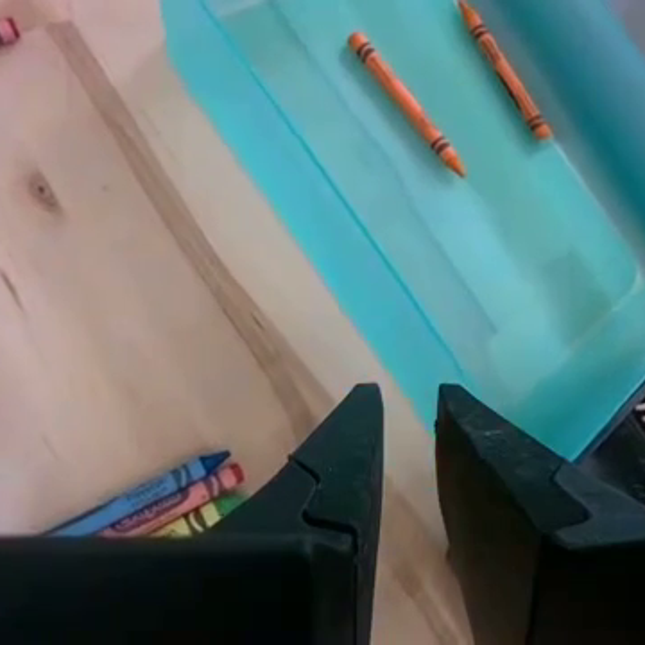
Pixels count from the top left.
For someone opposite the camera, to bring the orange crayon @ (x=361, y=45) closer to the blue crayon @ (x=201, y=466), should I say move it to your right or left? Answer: right
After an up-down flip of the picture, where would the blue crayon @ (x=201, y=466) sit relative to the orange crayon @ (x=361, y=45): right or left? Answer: left
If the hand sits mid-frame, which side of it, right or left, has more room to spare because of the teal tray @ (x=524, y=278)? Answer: left
